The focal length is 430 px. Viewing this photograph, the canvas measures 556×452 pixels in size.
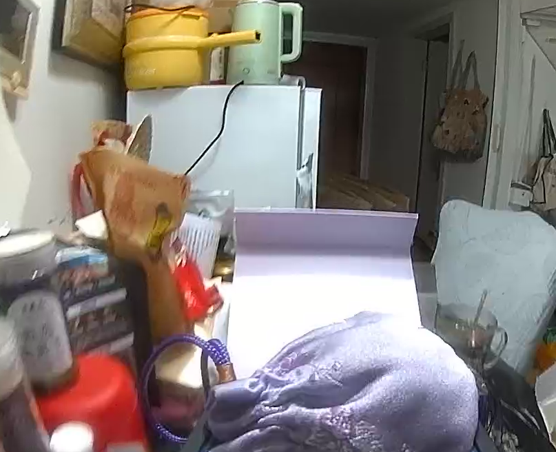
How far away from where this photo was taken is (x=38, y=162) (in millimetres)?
664

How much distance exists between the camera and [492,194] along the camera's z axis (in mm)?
1939

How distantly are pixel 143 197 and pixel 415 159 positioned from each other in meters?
3.134

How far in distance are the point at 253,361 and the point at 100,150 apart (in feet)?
0.954

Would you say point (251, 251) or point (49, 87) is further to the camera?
point (49, 87)

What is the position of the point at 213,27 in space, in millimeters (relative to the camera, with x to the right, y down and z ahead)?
(-196, -569, 1106)

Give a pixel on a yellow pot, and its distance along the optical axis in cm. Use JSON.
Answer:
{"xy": [165, 49], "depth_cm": 96.5}

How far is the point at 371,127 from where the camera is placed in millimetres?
3940

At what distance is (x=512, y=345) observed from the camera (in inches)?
28.07

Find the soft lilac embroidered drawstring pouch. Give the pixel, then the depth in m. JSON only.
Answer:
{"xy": [358, 404], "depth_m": 0.084}

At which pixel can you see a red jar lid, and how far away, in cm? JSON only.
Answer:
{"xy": [96, 397], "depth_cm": 28.7}

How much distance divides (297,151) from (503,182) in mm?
1327

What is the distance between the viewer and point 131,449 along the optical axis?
28.1 cm

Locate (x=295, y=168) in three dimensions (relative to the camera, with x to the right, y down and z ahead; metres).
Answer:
(0.046, -0.155, 1.130)

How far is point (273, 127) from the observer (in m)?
1.096

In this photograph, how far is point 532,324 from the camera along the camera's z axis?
0.684 metres

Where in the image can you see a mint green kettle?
(265, 39)

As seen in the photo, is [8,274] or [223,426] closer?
[223,426]

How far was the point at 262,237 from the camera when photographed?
1.723ft

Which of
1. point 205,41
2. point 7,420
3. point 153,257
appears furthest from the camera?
point 205,41

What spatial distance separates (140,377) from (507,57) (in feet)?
6.942
